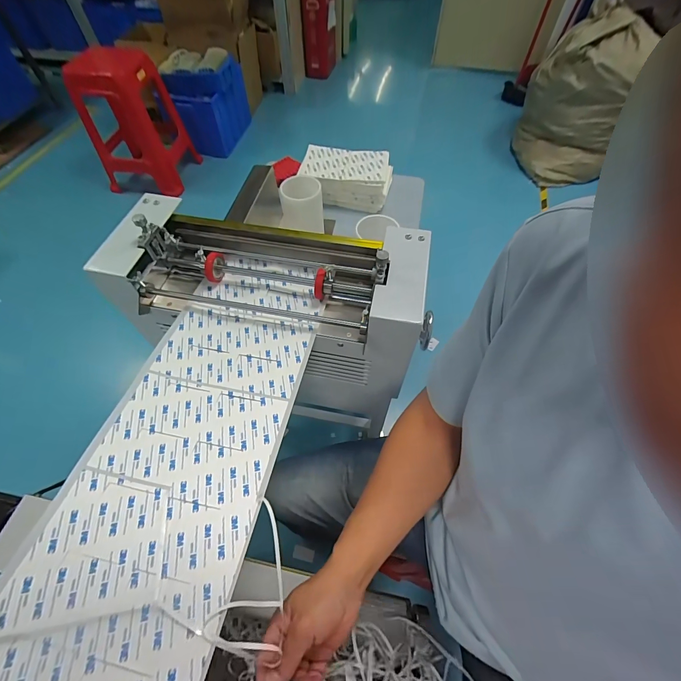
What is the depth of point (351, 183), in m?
0.890
